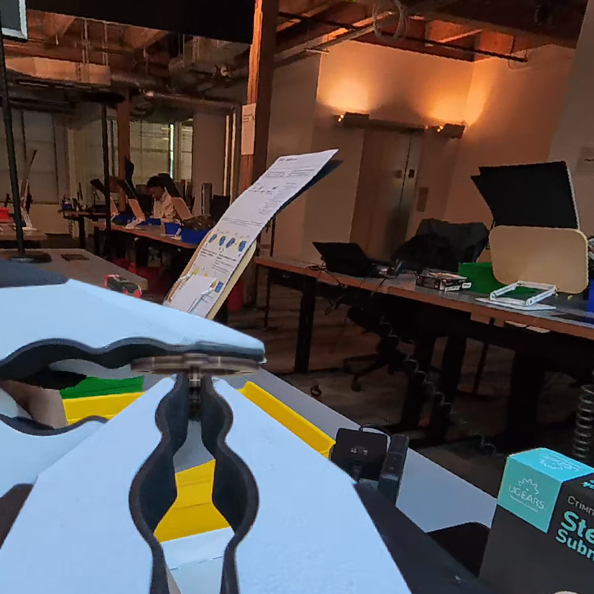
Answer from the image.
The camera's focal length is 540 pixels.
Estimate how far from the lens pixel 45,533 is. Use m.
0.072 m.

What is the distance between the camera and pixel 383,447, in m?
0.729 m.

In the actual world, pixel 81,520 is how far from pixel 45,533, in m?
0.006 m.

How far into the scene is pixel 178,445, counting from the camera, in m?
0.117 m.

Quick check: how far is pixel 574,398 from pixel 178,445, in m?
3.486 m.

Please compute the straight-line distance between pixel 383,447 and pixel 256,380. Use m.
0.439 m.

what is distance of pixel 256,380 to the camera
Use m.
1.117 m.

